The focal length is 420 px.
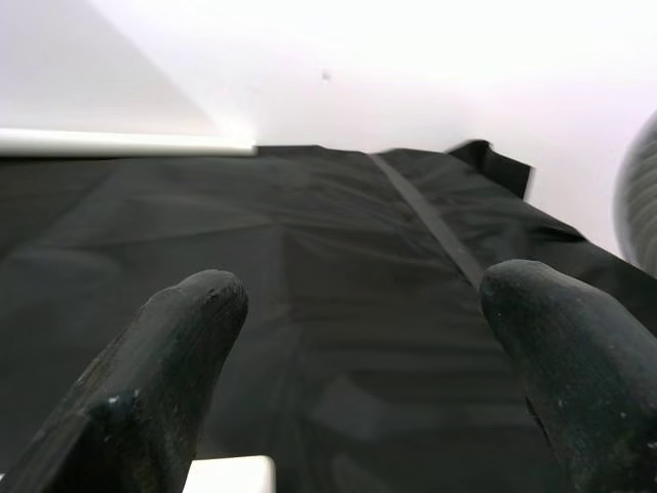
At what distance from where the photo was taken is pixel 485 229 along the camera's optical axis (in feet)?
1.258

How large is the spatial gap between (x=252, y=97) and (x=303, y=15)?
128 millimetres

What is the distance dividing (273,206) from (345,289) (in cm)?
15.8

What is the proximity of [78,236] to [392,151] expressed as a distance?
1.442 ft

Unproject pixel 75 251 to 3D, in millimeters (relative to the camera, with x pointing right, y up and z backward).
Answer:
(-191, -9, -311)

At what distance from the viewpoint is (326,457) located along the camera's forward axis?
0.168 m

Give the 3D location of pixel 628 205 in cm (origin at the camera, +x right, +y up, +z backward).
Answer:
(24.8, 2.7, -33.8)

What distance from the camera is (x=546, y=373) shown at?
0.246 ft

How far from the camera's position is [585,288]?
7.6cm

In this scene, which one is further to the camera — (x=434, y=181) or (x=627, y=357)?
(x=434, y=181)

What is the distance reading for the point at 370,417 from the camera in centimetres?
18.6

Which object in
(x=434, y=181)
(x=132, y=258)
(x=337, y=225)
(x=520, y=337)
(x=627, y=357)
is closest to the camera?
(x=627, y=357)

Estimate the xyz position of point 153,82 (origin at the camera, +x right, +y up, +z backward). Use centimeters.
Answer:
(-23.9, 21.4, -56.4)

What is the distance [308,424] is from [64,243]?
254mm

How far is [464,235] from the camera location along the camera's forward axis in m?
0.368

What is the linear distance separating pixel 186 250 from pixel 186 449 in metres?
0.265

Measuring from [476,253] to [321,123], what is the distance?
0.357 metres

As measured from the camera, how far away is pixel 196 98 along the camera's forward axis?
22.84 inches

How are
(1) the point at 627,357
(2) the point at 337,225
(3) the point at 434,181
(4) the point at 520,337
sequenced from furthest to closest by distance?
(3) the point at 434,181 > (2) the point at 337,225 > (4) the point at 520,337 > (1) the point at 627,357

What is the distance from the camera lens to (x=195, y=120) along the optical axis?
23.30 inches

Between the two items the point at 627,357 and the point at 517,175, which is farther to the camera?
the point at 517,175

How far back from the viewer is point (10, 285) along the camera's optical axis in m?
0.266

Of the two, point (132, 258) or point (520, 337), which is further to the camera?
point (132, 258)
